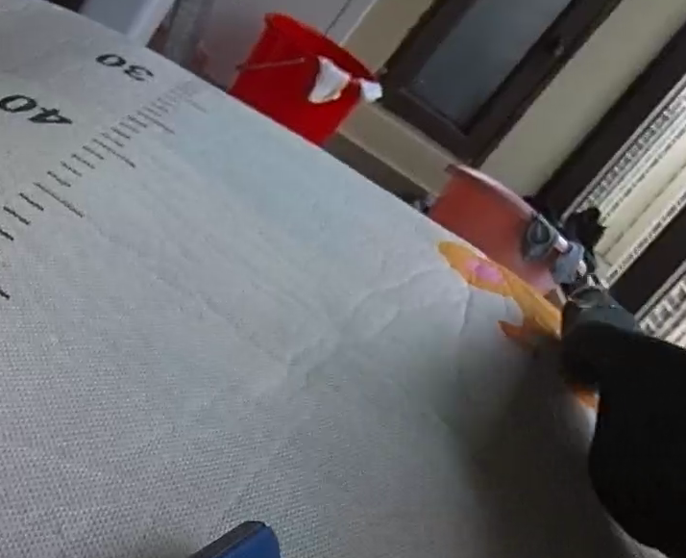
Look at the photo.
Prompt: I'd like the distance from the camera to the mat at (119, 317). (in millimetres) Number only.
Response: 210

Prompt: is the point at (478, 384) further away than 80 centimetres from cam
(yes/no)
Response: no

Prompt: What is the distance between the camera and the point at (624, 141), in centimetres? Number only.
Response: 206.4

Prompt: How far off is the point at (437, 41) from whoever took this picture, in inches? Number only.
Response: 81.6

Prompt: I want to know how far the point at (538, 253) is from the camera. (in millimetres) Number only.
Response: 1485

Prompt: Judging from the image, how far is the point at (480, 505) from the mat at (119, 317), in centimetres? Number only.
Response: 13.8

